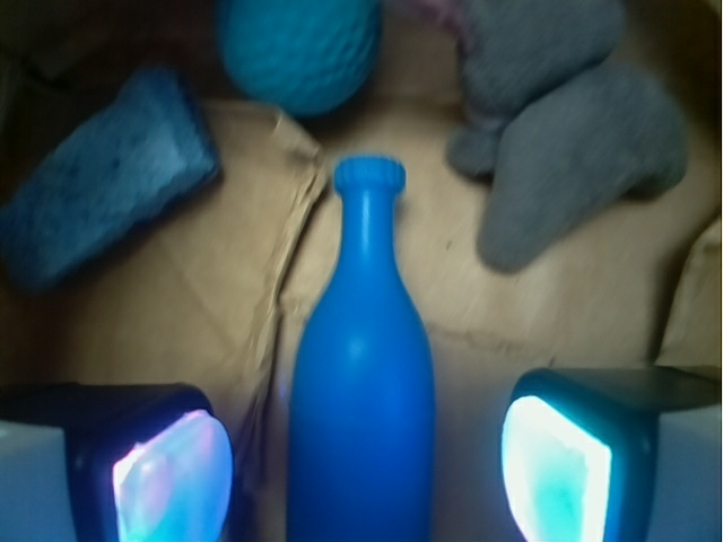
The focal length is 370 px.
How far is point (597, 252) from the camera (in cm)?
10.1
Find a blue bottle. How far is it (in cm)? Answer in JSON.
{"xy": [363, 392], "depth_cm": 7.1}
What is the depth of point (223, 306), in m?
0.109
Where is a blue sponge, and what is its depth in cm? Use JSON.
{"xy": [144, 151], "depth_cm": 9.3}
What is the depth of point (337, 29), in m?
0.075
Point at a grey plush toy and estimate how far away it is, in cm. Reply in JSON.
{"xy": [573, 132], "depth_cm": 7.5}
